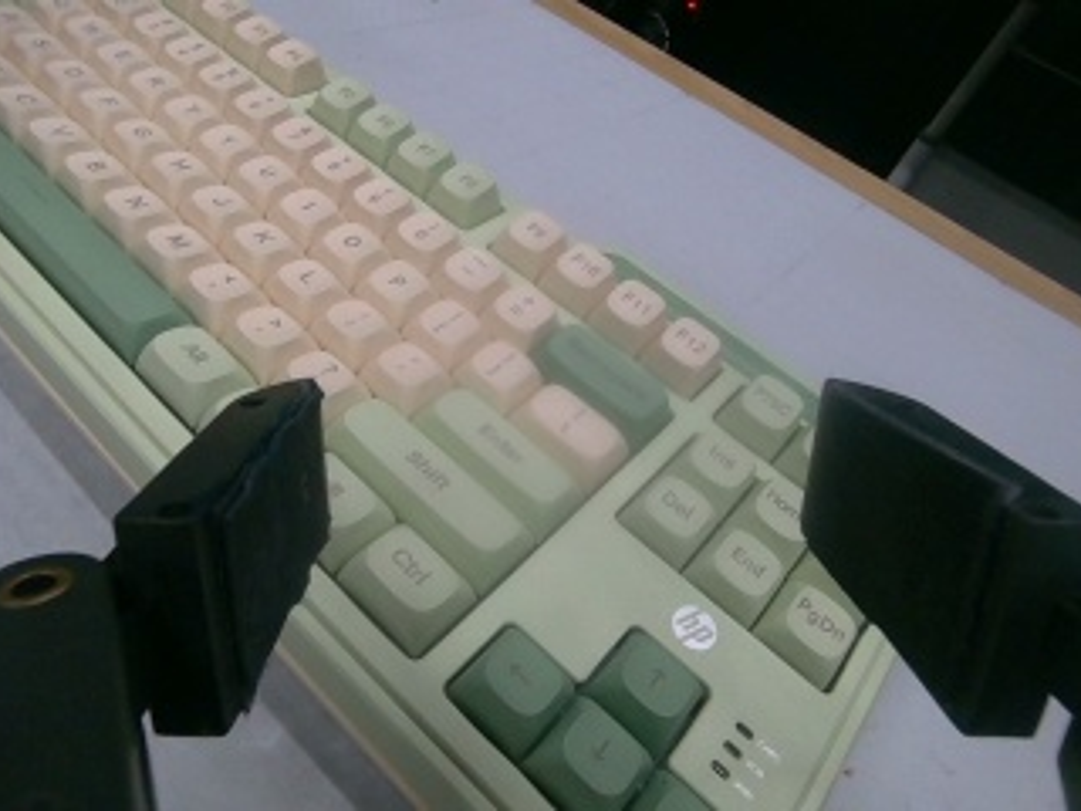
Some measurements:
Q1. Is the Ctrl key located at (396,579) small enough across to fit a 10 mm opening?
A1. no

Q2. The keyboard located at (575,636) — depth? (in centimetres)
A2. It's roughly 14.9 cm from the lens.

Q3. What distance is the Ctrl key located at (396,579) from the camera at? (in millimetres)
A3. The camera is 142 mm from the Ctrl key located at (396,579).

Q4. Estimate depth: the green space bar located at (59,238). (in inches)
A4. It's roughly 7.0 in from the lens.

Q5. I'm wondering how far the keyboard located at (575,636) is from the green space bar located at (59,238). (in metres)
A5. They're about 0.155 m apart.

